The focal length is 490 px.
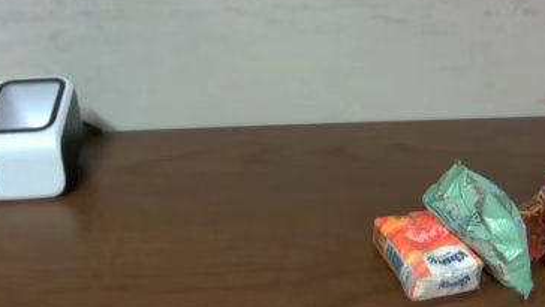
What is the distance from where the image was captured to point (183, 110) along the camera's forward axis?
1.966ft

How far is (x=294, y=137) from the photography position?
59.4 cm

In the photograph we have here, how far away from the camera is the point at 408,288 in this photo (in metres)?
0.341

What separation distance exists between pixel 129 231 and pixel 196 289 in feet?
0.339

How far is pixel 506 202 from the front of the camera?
1.179 feet

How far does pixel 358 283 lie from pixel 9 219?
32.1 centimetres

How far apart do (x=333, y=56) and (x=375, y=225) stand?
25.8 cm

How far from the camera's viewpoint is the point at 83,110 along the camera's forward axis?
0.592 m

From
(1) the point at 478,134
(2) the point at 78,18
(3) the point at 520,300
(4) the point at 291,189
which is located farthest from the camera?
(1) the point at 478,134

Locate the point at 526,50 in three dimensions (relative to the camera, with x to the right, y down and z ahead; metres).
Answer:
(0.300, -0.121, 0.590)

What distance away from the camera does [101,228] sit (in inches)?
16.71

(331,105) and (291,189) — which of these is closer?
(291,189)

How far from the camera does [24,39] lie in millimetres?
550

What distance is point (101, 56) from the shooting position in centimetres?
56.4

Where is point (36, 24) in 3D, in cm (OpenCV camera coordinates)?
(-26.1, -14.2, 54.4)

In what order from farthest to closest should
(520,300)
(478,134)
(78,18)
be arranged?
(478,134), (78,18), (520,300)

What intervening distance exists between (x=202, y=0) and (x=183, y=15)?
0.027 metres

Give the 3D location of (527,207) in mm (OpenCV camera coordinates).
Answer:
(211, 45, 402)

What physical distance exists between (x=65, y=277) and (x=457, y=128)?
0.476 meters

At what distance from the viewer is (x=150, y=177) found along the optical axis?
509 mm

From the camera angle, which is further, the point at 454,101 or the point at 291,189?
the point at 454,101

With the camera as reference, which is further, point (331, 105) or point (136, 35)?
point (331, 105)

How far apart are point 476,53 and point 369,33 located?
0.134 m
